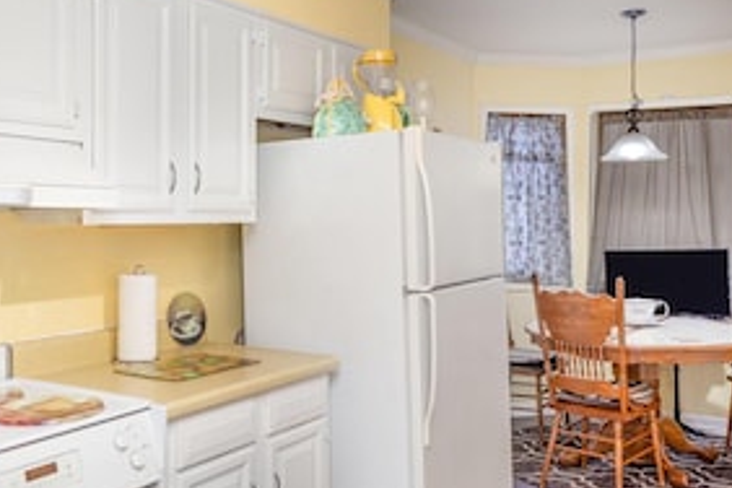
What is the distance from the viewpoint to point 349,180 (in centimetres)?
288

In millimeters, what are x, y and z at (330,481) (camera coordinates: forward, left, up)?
(2980, 133, -868)

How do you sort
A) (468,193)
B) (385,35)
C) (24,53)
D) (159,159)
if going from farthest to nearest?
1. (385,35)
2. (468,193)
3. (159,159)
4. (24,53)

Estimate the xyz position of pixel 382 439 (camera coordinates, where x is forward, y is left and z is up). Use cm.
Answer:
(289, -5, -69)

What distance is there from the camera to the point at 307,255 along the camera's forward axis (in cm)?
298

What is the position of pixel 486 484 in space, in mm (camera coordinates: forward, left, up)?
(3321, -482, -970)

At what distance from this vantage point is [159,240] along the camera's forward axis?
291 cm

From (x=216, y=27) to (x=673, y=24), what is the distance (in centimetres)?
325

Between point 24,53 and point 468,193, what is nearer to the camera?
point 24,53

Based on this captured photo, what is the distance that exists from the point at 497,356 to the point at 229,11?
5.71ft

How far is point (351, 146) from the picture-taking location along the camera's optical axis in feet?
9.40

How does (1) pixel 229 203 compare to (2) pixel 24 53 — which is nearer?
(2) pixel 24 53

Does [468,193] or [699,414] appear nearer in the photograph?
[468,193]

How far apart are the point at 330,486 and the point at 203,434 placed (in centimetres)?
83

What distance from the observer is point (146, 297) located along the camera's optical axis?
106 inches

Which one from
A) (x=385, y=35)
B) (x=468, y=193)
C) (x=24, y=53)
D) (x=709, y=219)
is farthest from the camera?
(x=709, y=219)

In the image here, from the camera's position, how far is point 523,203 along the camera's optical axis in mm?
5909

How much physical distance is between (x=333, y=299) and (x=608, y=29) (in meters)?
3.08

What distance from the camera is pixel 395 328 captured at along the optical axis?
2.83 m

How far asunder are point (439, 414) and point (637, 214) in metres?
3.24

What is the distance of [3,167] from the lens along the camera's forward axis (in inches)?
79.6

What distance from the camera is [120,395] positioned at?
7.24ft

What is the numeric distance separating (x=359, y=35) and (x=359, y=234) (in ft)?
4.29
